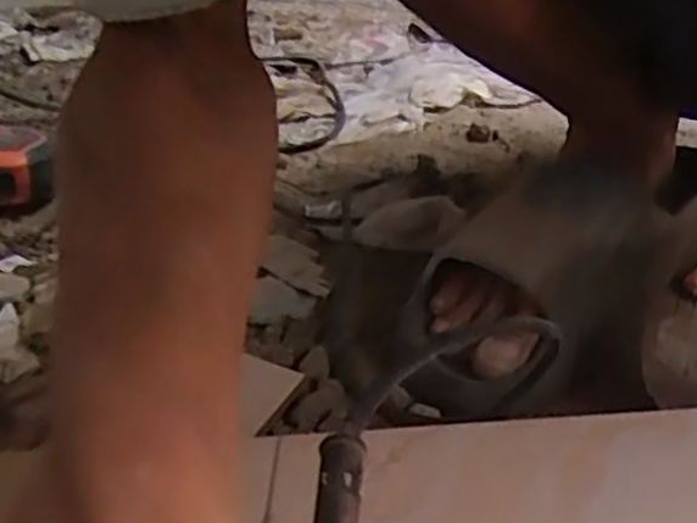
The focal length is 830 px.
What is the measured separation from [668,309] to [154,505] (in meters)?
0.441

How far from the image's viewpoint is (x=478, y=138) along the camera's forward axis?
77.1 centimetres

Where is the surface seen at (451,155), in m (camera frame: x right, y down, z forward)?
(0.093, -0.095, 0.742)

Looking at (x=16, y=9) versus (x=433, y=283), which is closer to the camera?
(x=433, y=283)

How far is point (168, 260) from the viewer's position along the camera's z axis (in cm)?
22.0

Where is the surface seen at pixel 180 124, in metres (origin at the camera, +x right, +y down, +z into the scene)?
(-0.055, -0.045, 0.282)

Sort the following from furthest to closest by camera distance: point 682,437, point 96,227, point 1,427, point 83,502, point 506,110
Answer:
point 506,110 > point 1,427 > point 682,437 > point 96,227 > point 83,502

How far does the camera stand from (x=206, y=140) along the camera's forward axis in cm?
28.9

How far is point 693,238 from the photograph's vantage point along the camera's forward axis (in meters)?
0.536

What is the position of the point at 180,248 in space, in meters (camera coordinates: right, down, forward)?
(-0.044, -0.004, 0.228)

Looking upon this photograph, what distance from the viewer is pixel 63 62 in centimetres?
103.5

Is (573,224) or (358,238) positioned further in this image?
(358,238)

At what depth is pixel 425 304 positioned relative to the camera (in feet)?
1.672

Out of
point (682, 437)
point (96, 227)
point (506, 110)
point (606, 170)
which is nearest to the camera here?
point (96, 227)

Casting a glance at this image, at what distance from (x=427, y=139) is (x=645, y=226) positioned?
1.034 ft

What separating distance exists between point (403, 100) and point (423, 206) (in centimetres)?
24.4

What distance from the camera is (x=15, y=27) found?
114.9 centimetres

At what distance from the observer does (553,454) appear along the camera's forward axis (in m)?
0.304

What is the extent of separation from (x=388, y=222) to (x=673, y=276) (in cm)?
20.3

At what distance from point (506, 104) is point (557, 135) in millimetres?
81

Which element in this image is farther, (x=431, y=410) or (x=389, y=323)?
(x=389, y=323)

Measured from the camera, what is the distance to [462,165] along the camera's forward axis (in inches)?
28.20

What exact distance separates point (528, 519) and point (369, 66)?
2.402 feet
